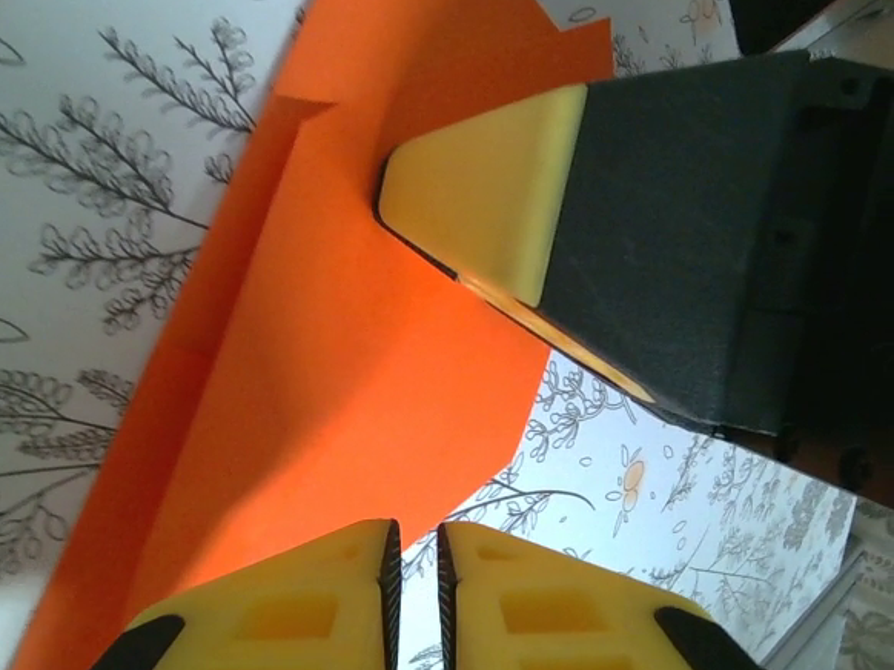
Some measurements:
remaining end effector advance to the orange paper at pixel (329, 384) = 0.035 m
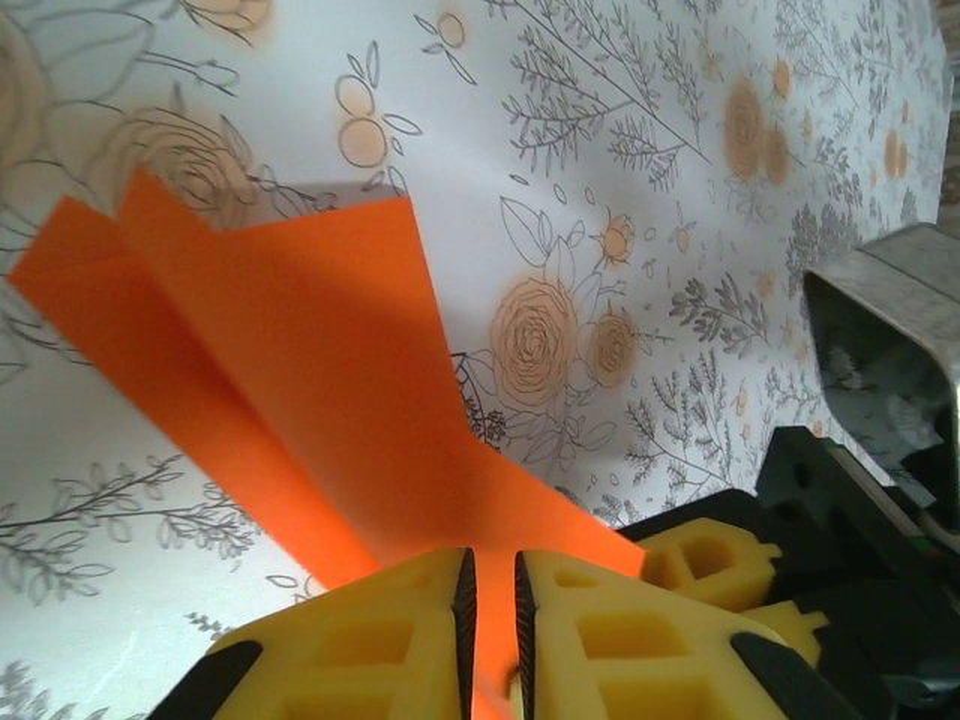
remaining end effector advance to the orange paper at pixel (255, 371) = 0.029 m
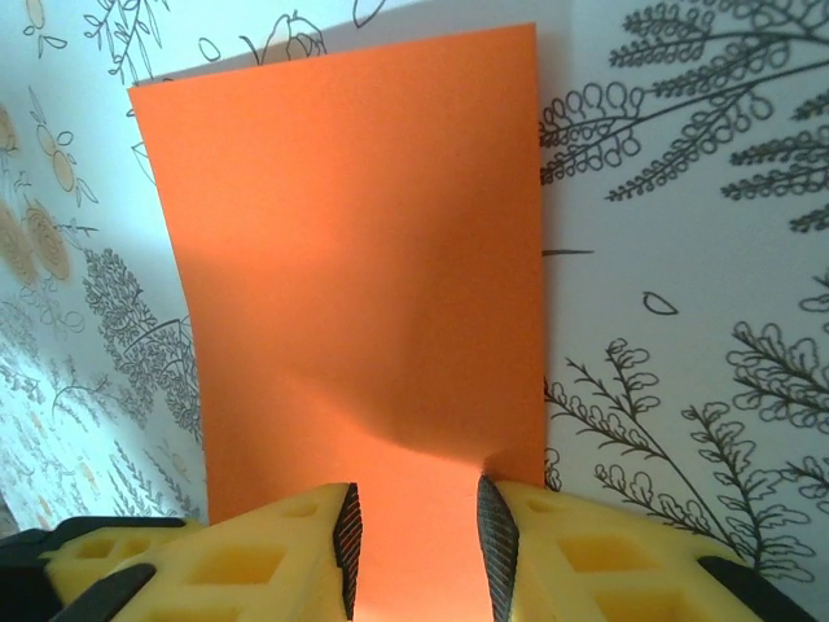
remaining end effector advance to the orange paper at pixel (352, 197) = 0.015 m
